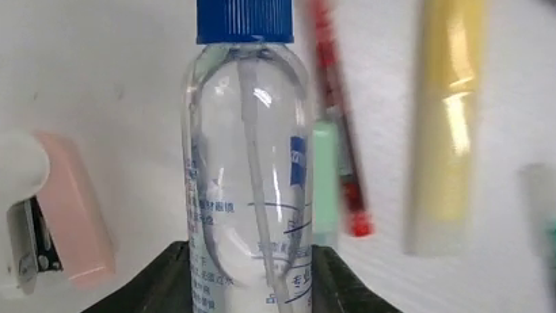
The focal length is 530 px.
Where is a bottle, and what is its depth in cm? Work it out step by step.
Location: (247, 111)
Opposite edges: (183, 138), (311, 138)
Span in the image = 311 − 183 = 128 px
Physical span ≈ 2.9 cm
Distance from the camera = focal length × physical span / span in the image = 530 × 2.9 / 128 = 12.0 cm
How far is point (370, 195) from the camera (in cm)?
23.7
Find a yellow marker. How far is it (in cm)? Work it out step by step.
Location: (454, 7)
Opposite edges: (417, 118), (476, 123)
Span in the image = √((476 − 417)² + (123 − 118)²) = 59 px
Physical span ≈ 2.5 cm
Distance from the camera = focal length × physical span / span in the image = 530 × 2.5 / 59 = 22.5 cm
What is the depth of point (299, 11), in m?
0.223
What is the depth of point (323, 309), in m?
0.116
